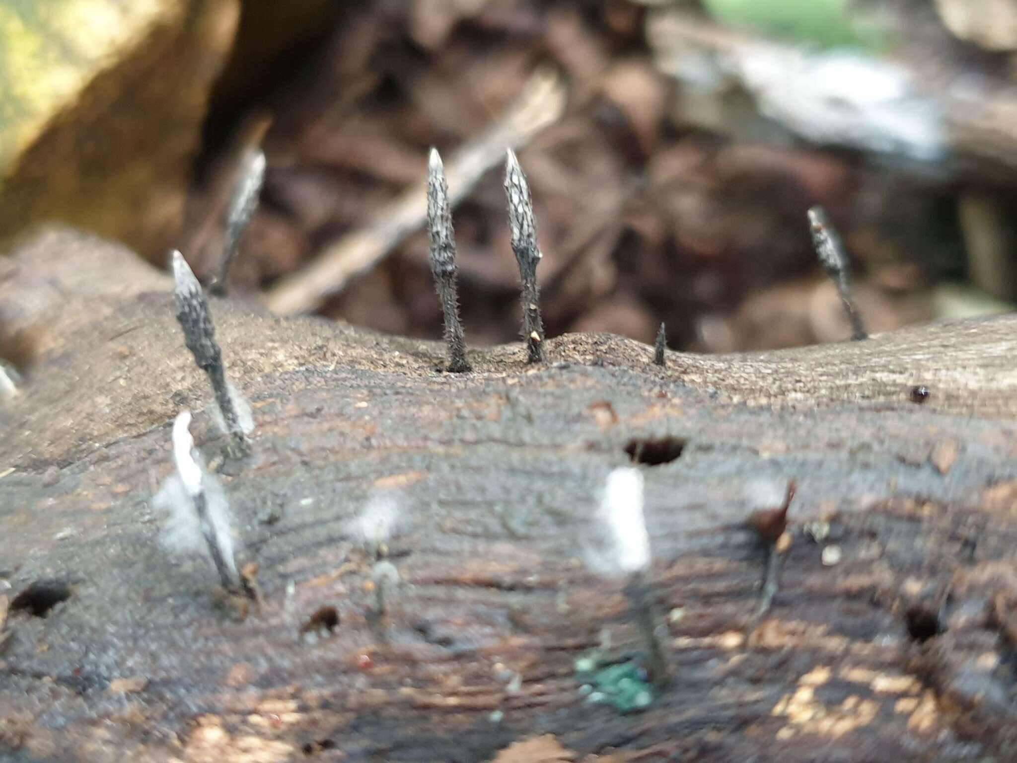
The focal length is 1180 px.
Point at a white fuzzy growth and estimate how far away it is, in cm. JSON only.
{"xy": [621, 526], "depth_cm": 12.1}
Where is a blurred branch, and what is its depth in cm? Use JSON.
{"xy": [414, 198], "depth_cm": 28.5}
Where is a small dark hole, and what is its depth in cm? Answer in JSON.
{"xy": [655, 450], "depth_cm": 12.9}
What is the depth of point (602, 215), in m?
0.286
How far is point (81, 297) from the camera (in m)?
0.168
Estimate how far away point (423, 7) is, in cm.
30.5
